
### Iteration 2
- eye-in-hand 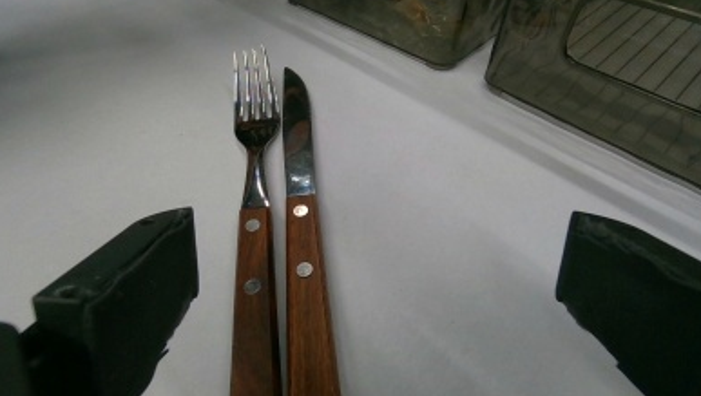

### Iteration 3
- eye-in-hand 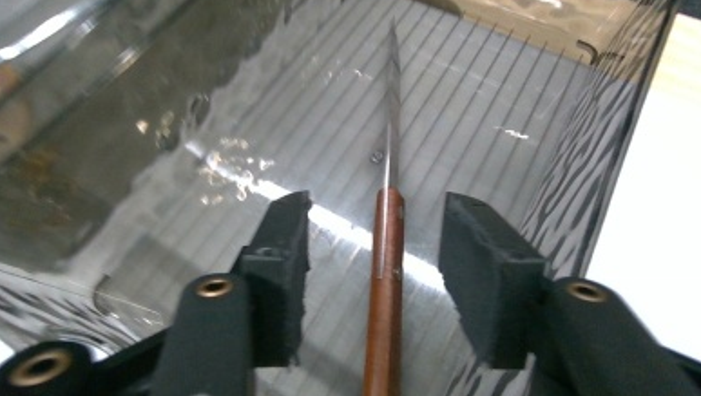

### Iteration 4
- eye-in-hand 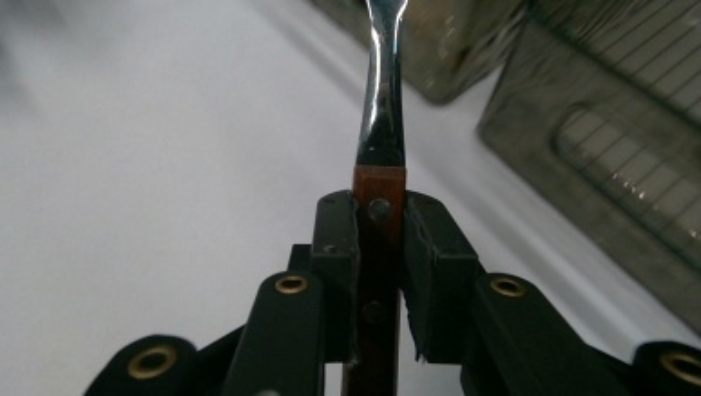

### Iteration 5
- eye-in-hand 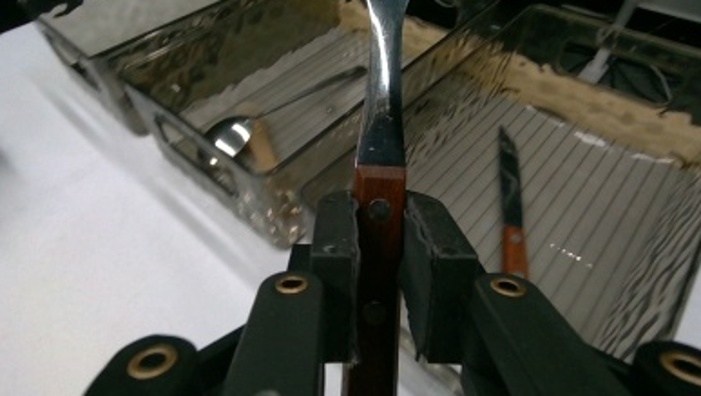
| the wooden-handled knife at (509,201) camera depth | 27.7 centimetres. |
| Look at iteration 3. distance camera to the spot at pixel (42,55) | 22.7 centimetres. |
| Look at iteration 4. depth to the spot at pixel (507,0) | 17.0 centimetres. |
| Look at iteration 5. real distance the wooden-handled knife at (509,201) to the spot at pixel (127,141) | 31.1 centimetres. |
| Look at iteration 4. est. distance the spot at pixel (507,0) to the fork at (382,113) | 12.2 centimetres. |
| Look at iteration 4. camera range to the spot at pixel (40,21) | 26.2 centimetres. |
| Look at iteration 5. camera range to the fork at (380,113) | 8.8 centimetres. |
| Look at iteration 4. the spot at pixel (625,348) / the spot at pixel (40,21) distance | 38.7 centimetres. |
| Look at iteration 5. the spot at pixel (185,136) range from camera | 23.7 centimetres. |
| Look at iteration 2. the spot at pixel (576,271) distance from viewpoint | 8.6 centimetres. |
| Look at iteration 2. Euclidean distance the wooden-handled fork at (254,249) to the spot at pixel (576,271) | 10.4 centimetres. |
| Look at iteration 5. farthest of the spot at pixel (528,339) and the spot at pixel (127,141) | The spot at pixel (127,141). |
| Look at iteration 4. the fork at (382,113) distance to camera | 8.8 centimetres. |
